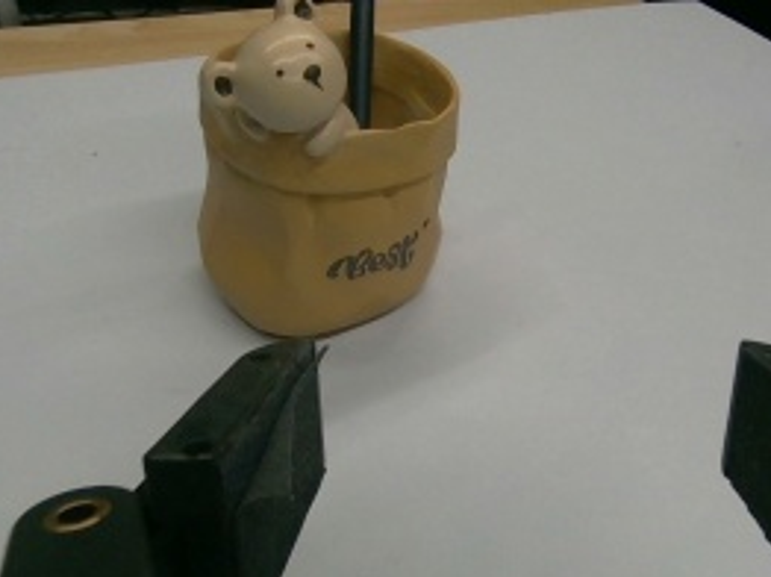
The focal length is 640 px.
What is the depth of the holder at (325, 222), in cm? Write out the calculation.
Real size ≈ 7.3 cm
Edge pixels: (208, 166), (446, 171)
Apparent size = √((446 − 208)² + (171 − 166)²) = 238 px
Depth = focal length × real size / apparent size = 640 × 7.3 / 238 = 19.6 cm
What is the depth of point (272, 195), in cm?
18.2
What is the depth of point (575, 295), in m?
0.267
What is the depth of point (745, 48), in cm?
51.4
